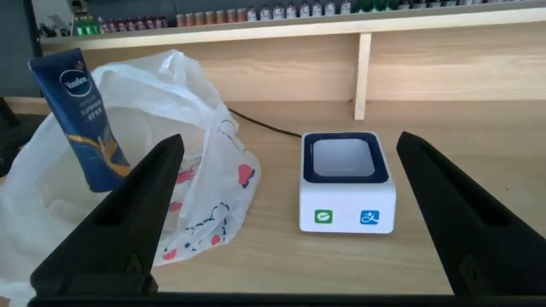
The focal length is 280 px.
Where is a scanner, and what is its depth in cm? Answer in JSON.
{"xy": [346, 184], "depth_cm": 28.0}
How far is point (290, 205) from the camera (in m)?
0.342
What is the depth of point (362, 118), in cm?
53.1
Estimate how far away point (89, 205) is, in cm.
35.3
